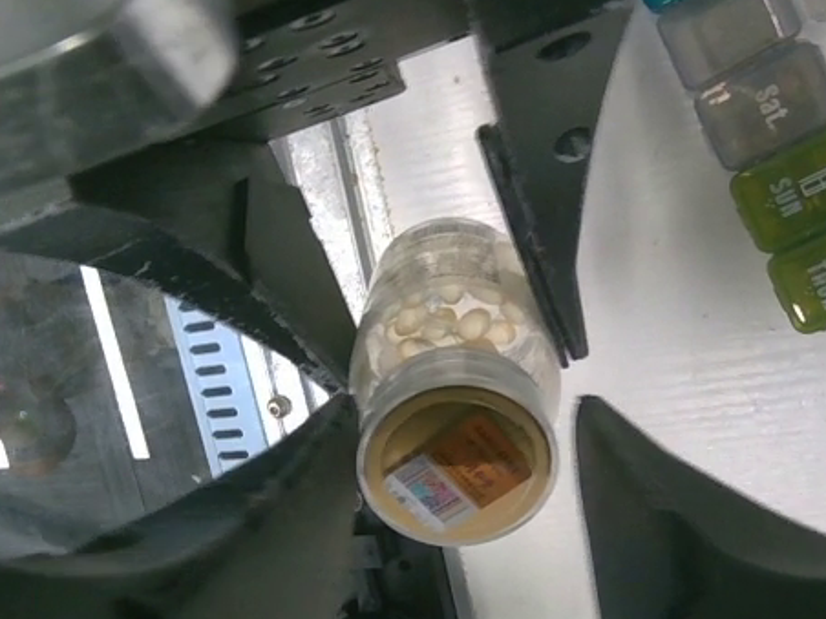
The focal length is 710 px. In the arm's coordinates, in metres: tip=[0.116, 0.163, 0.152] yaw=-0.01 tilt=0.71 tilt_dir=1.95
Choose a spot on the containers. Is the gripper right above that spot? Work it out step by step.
Containers: pixel (794, 156)
Where the gripper would land: (469, 408)
Gap right in the picture ≈ 0.069 m
Gap up in the picture ≈ 0.052 m
Picture right, in the arm's axes = (cos(yaw), sin(yaw)) = (cos(-0.01), sin(-0.01)) = (1.000, -0.010)
Picture up, in the arm's axes = (-sin(yaw), cos(yaw)) = (0.010, 1.000)
Move = gap right × picture right + gap up × picture up = 0.069 × (1.000, -0.010) + 0.052 × (0.010, 1.000) = (0.070, 0.051) m
New position = tip + move = (0.116, 0.163) + (0.070, 0.051) = (0.186, 0.214) m
Length of the move = √(0.070² + 0.051²) = 0.087 m
Lined up (within 0.02 m)? 0.087 ≥ 0.02, so no
